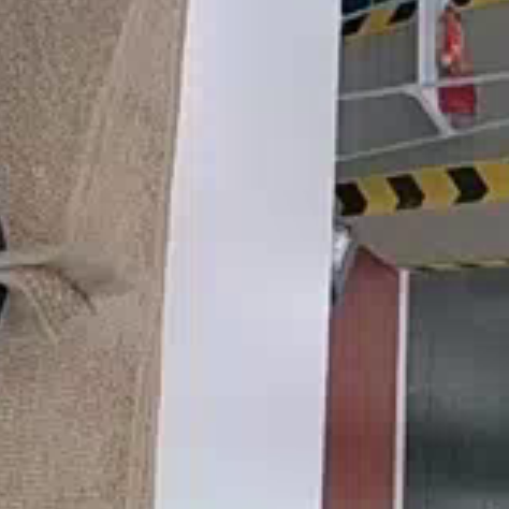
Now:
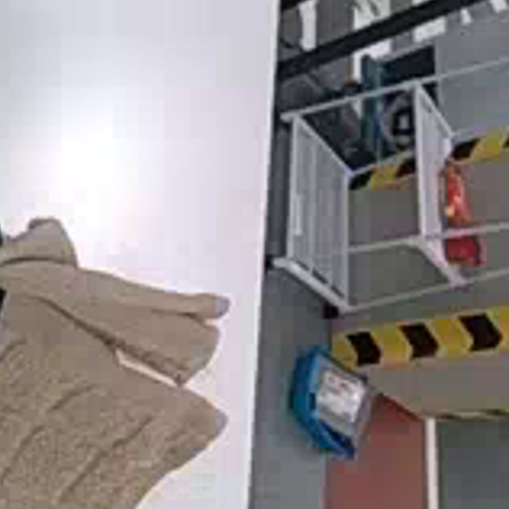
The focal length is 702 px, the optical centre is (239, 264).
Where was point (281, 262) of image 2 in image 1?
hidden
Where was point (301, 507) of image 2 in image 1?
hidden
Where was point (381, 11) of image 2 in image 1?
out of view
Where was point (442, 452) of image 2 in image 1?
[413, 303]
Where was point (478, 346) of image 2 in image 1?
[463, 198]
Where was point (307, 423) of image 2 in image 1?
hidden
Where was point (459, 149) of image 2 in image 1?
out of view
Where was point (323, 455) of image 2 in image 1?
hidden
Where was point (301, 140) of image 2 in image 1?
out of view
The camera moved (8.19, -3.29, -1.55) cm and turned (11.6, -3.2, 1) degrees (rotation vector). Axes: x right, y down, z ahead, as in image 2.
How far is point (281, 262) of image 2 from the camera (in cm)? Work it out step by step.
Same point in image 1: hidden, so can't triangulate
Depth: about 208.1 cm
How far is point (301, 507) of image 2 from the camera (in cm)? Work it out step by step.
Same point in image 1: hidden, so can't triangulate
Depth: about 204.4 cm
